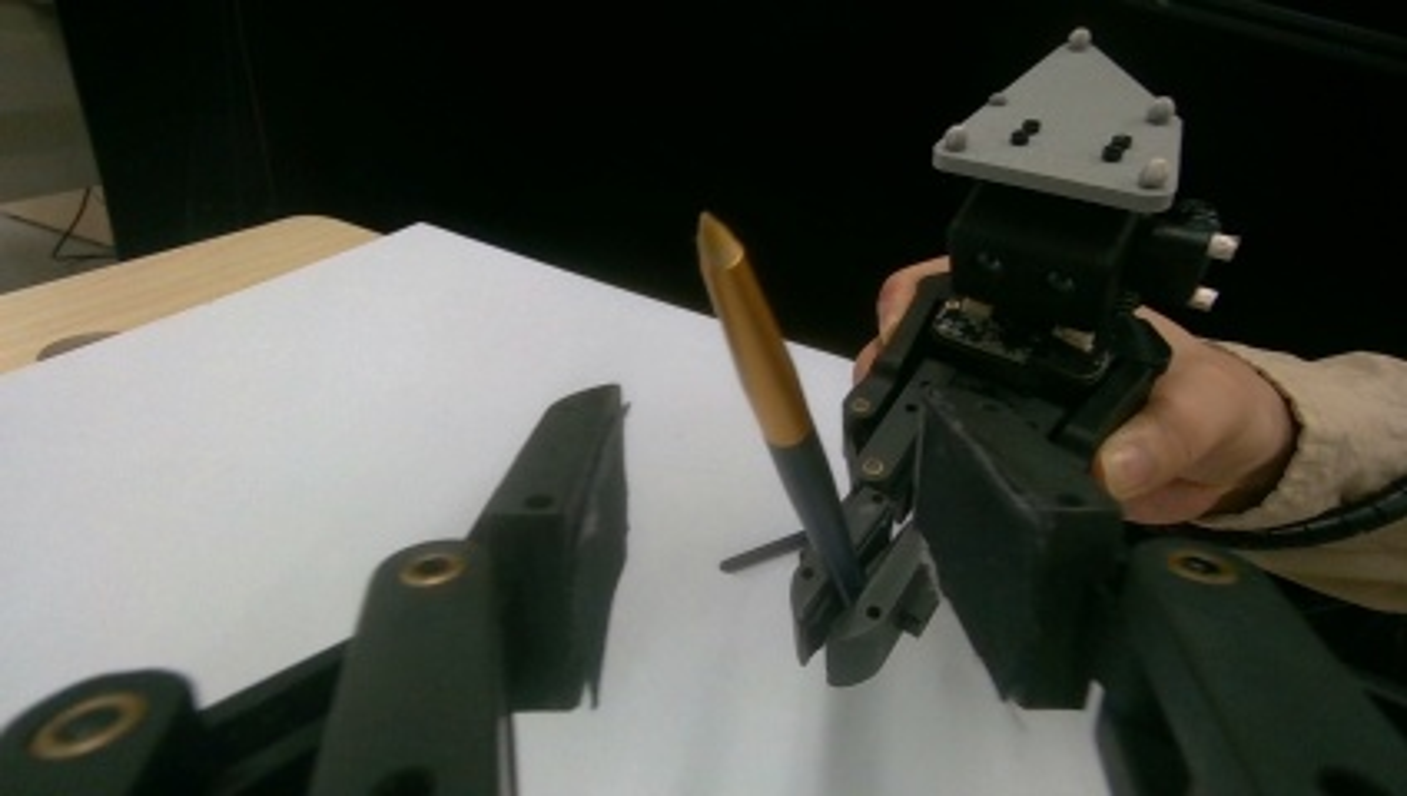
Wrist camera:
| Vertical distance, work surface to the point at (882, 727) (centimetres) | 0.0 |
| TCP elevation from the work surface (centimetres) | 15.7 |
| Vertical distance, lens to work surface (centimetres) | 21.6 |
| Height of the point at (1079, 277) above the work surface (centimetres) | 17.6 |
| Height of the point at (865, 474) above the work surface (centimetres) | 11.7 |
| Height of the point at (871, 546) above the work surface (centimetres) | 11.3 |
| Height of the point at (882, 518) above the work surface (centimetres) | 11.6 |
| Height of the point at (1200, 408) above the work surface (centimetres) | 14.9 |
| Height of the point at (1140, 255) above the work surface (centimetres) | 18.4 |
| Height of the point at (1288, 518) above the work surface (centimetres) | 10.8 |
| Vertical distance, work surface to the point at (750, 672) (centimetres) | 0.0 |
